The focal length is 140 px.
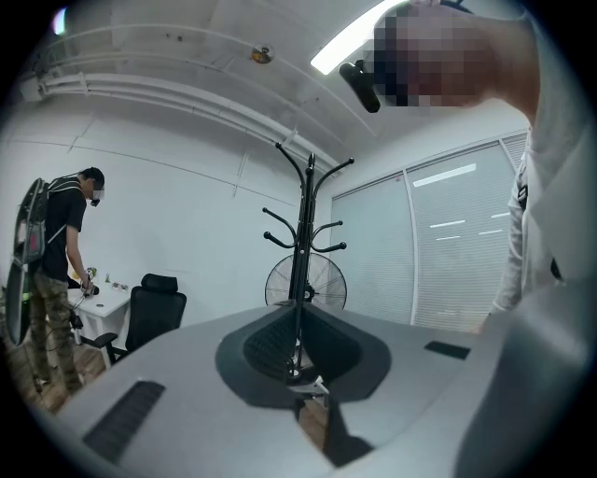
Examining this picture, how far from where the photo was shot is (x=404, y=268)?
112.3 centimetres

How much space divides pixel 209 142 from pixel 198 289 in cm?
174.9

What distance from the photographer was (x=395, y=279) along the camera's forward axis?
1.164 metres

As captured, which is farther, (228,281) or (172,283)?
(228,281)

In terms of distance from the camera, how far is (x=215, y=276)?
4.402ft

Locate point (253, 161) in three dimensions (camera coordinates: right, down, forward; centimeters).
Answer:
(-59.9, -103.3, 173.9)

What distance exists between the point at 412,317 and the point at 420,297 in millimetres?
195

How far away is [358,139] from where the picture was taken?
1854 millimetres

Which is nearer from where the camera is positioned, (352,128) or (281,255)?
(281,255)

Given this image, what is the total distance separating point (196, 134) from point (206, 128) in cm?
17.9

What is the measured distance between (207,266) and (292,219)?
122.9 cm

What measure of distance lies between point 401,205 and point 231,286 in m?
2.000

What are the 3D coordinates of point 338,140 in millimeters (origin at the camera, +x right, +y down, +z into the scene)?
(629, -1498, 1871)

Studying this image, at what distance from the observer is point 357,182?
1.759m

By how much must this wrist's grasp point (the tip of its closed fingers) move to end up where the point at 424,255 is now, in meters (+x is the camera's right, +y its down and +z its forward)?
(1.116, 0.103, 0.875)

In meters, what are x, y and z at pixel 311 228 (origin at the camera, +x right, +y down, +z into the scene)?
(0.045, -0.031, 0.457)

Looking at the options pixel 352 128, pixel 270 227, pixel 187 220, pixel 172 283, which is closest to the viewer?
pixel 172 283

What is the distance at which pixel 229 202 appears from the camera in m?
1.519

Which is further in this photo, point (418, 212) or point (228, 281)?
point (228, 281)

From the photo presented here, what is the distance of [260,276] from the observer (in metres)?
1.616

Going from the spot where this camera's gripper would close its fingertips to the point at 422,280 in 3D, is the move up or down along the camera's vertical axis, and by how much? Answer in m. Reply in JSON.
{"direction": "down", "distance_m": 0.321}

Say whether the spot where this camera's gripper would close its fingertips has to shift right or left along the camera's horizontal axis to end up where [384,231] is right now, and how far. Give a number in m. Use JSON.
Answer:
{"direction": "right", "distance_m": 0.923}

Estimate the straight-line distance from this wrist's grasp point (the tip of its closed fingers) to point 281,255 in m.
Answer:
1.718

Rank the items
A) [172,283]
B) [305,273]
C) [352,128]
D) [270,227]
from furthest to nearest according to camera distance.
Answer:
[352,128] → [270,227] → [172,283] → [305,273]

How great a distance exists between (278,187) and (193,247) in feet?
4.351

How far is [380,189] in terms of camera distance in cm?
147.5

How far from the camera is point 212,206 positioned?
55.04 inches
